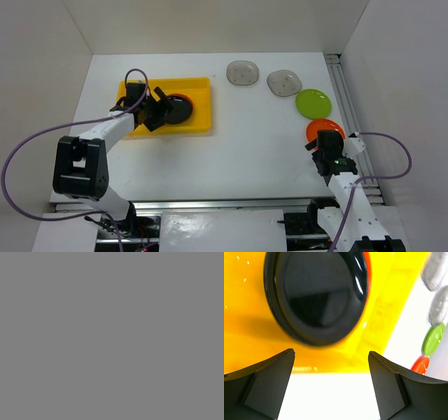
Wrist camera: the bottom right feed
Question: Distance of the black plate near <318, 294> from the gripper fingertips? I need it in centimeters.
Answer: 6.7 cm

